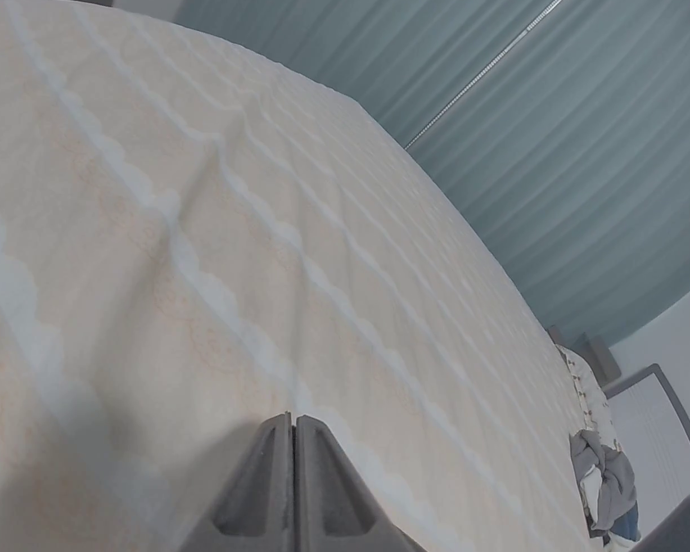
Camera-to-spot at (531,163) range?
A) 123.7 cm
B) 33.0 cm
C) 63.9 cm

A)

Need depth of the spot at (434,55) from the camera.
A) 113.6 cm
B) 80.1 cm
C) 161.0 cm
D) 228.3 cm

A)

I'm wondering how far the spot at (173,369) is from the spot at (434,55).
A) 155.4 cm
B) 102.7 cm
C) 235.1 cm

A)

Give me the range from the camera to the spot at (139,41).
A) 34.6 cm
B) 21.0 cm

B)

Where along the depth axis is the spot at (434,448), counting from the camera?
A) 39.2 cm
B) 18.0 cm

B)

Depth estimate for the spot at (510,464), please.
A) 52.9 cm
B) 231.9 cm
C) 110.7 cm
D) 25.2 cm

D)

Checking: how far is the spot at (173,369) from my camera right now?
A) 17.1 cm
B) 9.4 cm
C) 5.1 cm

B)

